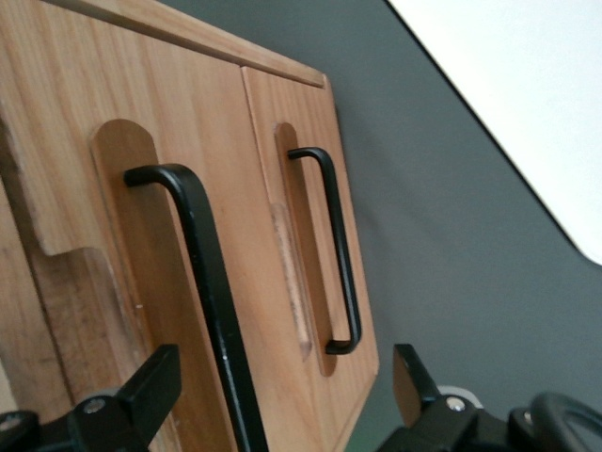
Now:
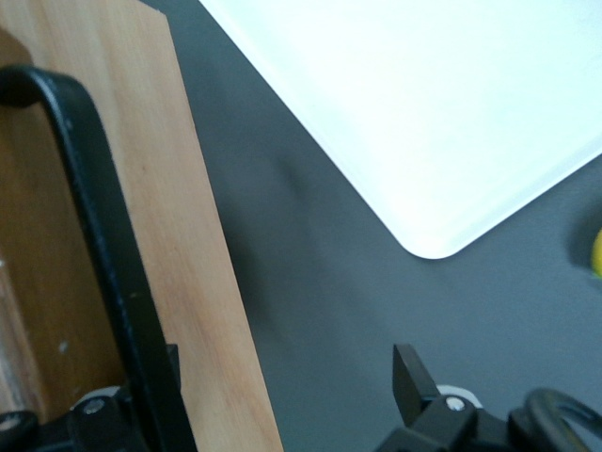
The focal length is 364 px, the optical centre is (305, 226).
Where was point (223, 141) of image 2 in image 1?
[372, 127]
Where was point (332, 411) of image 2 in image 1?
hidden
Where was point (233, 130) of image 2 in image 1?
[386, 116]
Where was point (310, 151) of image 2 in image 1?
[477, 143]
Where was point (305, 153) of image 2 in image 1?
[470, 145]
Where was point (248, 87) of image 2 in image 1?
[411, 70]
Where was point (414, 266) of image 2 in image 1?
[585, 274]
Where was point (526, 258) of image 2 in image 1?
out of view
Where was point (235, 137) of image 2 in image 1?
[388, 123]
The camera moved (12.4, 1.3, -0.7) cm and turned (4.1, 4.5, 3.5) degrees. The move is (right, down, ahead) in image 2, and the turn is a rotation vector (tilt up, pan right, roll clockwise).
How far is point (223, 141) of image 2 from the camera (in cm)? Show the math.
Same point in image 1: (372, 127)
Lens distortion: small
Without the rotation = (372, 127) rotated by (-4.1, -4.5, -3.5) degrees = (337, 152)
Parallax in x = 337 - 223 = 114 px
Pixels from centre = 337 - 305 = 32 px
Depth = (focal length * move right - pixels from centre * move ahead) / parallax = (364 * 12.4 - 32 * (-0.7)) / 114 = (4513.6 - (-22.4)) / 114 = 4536 / 114 = 39.8 cm
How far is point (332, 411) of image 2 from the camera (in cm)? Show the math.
Same point in image 1: hidden, so can't triangulate
Depth by eye ≈ 40.5 cm
